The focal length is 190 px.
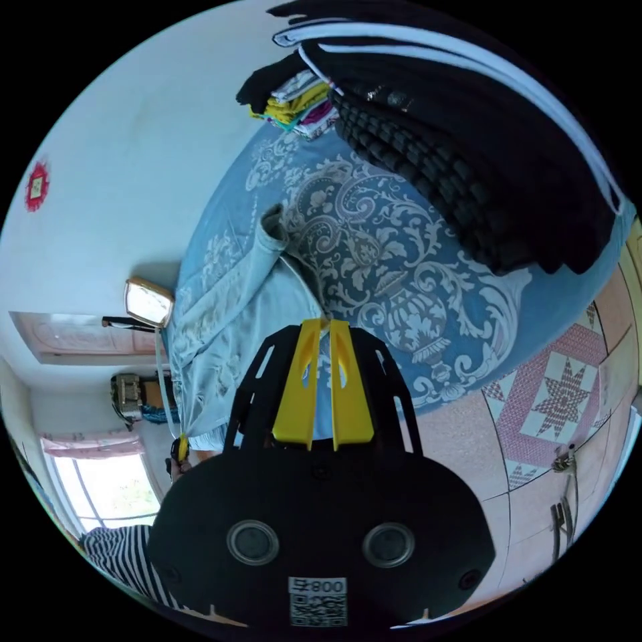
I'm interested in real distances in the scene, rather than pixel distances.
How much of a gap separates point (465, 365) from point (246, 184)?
2.443ft

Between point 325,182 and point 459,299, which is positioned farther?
point 325,182

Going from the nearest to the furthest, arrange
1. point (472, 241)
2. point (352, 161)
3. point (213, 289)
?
1. point (472, 241)
2. point (352, 161)
3. point (213, 289)

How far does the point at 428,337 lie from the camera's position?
0.198m

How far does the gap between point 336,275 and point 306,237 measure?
10.6cm

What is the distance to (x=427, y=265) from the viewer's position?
7.79 inches

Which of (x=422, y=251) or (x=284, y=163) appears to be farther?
(x=284, y=163)

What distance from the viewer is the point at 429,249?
0.196m

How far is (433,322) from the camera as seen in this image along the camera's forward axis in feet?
0.640

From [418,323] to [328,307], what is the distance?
132mm

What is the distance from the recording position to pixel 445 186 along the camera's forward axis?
128 millimetres

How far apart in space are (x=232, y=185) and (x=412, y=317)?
802 millimetres

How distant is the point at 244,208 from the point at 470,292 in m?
0.610

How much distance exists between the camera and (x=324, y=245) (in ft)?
0.968

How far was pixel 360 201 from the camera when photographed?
0.253m

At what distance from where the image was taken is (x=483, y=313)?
158 millimetres

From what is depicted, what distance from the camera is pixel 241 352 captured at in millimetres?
430

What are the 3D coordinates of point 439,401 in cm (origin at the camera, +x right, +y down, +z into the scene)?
(14.6, 9.3, 19.6)

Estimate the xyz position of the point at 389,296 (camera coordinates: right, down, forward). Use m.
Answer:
(0.085, -0.038, 0.228)

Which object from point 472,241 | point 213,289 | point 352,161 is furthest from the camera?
point 213,289

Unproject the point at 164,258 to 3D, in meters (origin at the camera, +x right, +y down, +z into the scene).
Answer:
(-0.988, -0.424, 0.872)

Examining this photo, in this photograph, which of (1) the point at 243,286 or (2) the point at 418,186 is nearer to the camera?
(2) the point at 418,186

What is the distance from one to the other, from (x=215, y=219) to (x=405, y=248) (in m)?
0.777
